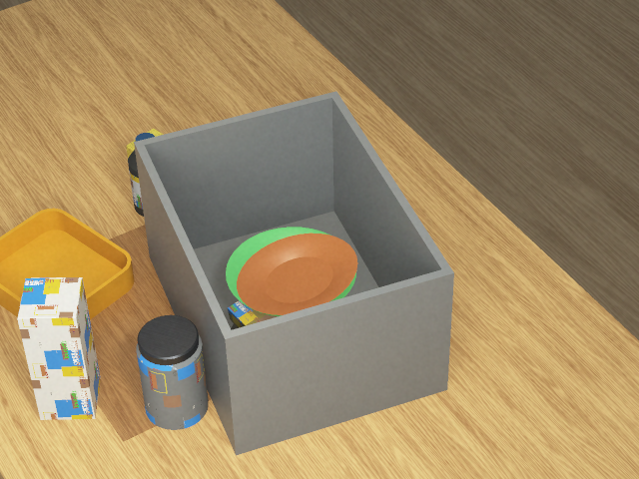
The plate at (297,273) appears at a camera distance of 2.0 m.
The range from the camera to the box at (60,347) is 1.9 m.
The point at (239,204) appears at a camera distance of 2.2 m.
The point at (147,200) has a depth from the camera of 2.1 m.
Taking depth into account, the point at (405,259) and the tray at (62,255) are 0.5 m apart.
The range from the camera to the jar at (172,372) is 1.9 m.
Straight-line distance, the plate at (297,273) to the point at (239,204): 0.2 m.
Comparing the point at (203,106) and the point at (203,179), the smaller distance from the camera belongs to the point at (203,179).
